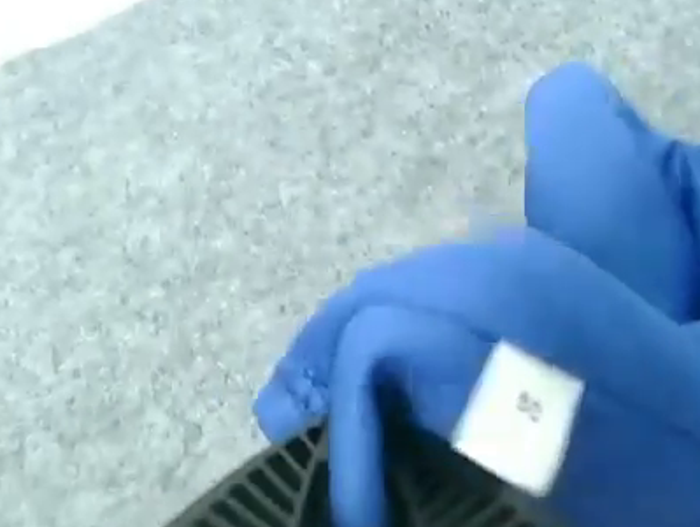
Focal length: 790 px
**Question:** I want the one farther from the camera, pixel <25, 76> or pixel <223, 236>.
**Answer:** Measured from the camera, the farther of pixel <25, 76> and pixel <223, 236> is pixel <25, 76>.

**Question:** distance camera pixel <253, 441>
**Answer:** The depth of pixel <253, 441> is 27.8 cm.

**Question:** Is pixel <244, 427> farther from the camera than pixel <439, 21>, or is it the other way around?
**Answer:** For pixel <244, 427> versus pixel <439, 21>, the deeper object is pixel <439, 21>.

**Question:** Measure pixel <439, 21> to pixel <253, 441>, straight line.
**Answer:** Between pixel <439, 21> and pixel <253, 441>, the distance is 19.3 cm.

